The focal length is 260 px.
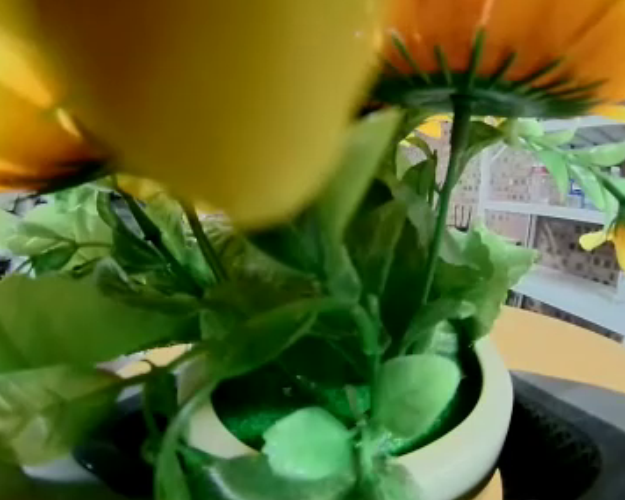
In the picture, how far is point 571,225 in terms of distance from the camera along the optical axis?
1294mm

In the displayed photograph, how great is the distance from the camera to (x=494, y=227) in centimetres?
198.9

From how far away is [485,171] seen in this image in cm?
135.9

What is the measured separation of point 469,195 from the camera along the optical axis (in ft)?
7.46

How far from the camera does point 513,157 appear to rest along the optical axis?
1.73m

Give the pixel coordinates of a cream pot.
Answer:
(474, 434)

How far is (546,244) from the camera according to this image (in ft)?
4.88
